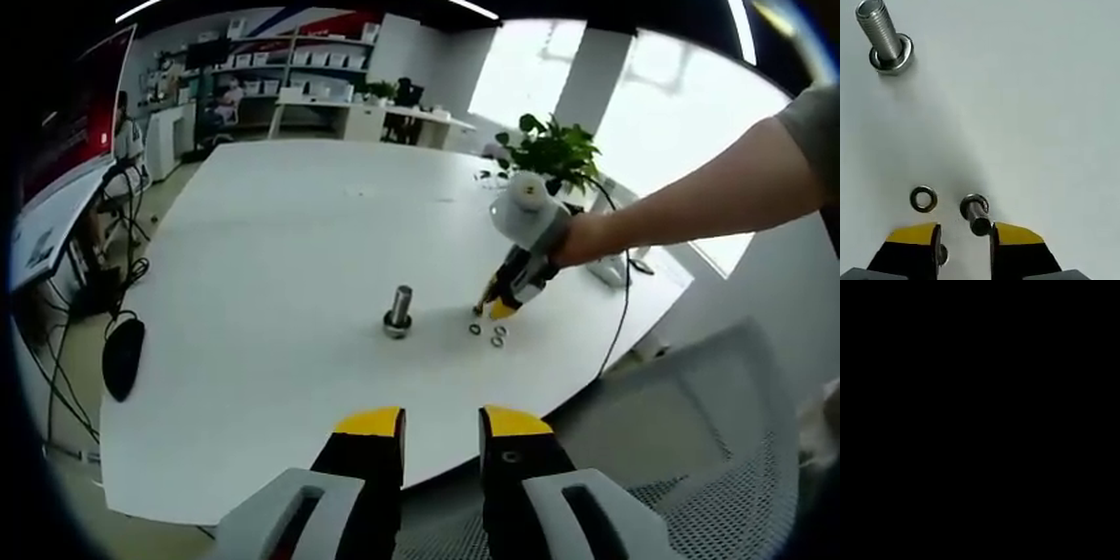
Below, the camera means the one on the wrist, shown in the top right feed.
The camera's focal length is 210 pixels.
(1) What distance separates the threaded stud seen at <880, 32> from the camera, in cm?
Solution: 11.8
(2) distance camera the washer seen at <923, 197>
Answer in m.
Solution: 0.144
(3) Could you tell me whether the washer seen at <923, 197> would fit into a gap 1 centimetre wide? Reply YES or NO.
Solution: NO
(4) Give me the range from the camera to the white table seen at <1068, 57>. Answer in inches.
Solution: 6.6
